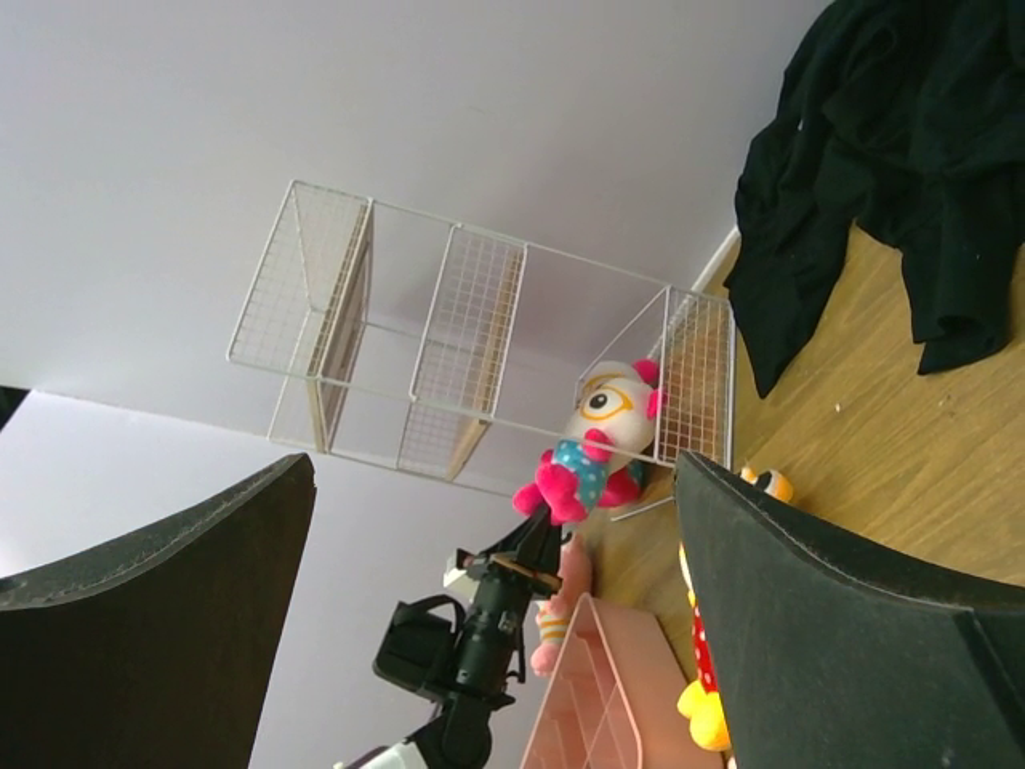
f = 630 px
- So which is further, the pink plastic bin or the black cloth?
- The pink plastic bin
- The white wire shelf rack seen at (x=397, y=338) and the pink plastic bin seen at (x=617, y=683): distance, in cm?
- Approximately 56.3 cm
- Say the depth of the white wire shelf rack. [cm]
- Approximately 92.8 cm
